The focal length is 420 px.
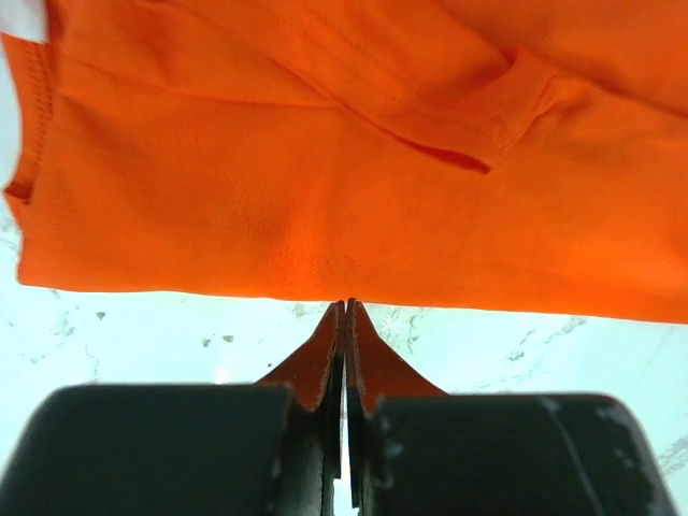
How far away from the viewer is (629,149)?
0.173 metres

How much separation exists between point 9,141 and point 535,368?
28.4 centimetres

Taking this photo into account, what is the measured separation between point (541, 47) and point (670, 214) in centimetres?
9.9

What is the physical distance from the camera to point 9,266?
0.199m

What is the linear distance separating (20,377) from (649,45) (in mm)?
338

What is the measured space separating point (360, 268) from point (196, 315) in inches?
3.50

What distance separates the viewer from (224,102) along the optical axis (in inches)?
6.54

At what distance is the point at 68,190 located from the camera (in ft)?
0.558

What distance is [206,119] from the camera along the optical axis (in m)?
0.168

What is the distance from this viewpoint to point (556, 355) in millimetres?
240

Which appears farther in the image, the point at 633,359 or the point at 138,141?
the point at 633,359

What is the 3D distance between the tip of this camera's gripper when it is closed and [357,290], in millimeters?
57

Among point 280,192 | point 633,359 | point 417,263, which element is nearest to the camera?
point 280,192

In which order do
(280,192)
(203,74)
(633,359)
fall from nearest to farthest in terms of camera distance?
(203,74), (280,192), (633,359)

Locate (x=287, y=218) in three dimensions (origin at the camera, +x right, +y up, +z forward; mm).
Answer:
(-27, 18, 184)

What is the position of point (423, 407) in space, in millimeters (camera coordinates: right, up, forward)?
(6, -11, 32)

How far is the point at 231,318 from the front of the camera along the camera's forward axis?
218mm

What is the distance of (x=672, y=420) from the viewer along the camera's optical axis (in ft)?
0.880

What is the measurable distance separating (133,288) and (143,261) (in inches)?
0.60

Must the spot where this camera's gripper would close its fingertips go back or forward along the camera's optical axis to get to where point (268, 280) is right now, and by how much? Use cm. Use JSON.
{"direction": "forward", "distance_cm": 4.5}

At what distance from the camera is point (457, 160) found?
17.9 cm

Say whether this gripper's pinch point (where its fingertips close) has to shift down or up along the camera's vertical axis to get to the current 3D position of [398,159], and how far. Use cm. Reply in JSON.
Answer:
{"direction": "up", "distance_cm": 6.1}

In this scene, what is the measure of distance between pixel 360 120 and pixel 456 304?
0.103 metres

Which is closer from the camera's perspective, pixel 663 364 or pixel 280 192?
pixel 280 192

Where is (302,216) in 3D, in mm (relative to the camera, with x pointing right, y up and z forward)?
(-21, 19, 184)

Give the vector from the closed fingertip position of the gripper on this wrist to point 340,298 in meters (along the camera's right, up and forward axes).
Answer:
(-0.003, 0.000, 0.056)

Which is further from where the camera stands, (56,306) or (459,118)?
(56,306)
